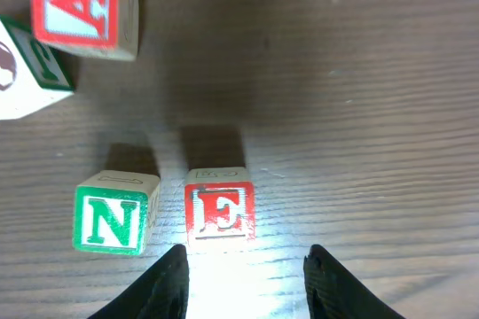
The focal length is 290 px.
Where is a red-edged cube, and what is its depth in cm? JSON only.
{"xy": [219, 187], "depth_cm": 12.4}
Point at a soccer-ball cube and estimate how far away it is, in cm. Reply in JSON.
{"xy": [10, 70], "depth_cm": 10.7}
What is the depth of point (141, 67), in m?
0.140
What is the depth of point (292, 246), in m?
0.165
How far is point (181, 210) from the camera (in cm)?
15.5
